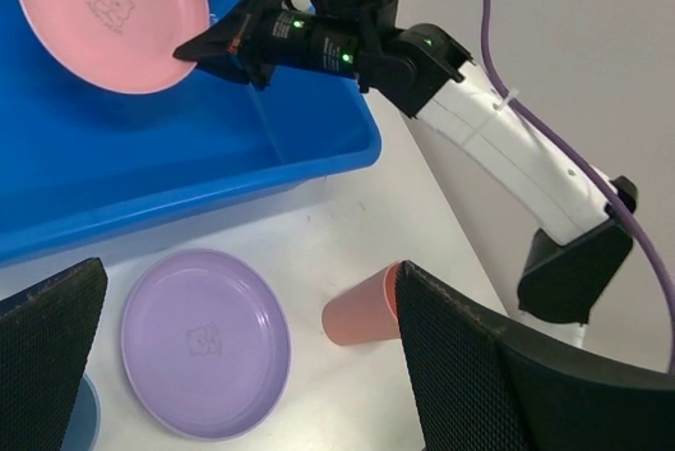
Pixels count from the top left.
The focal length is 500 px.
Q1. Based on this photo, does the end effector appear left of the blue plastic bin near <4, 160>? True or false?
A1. false

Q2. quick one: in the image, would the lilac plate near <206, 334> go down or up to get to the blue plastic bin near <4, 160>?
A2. up

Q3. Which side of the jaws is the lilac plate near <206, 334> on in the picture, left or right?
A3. left

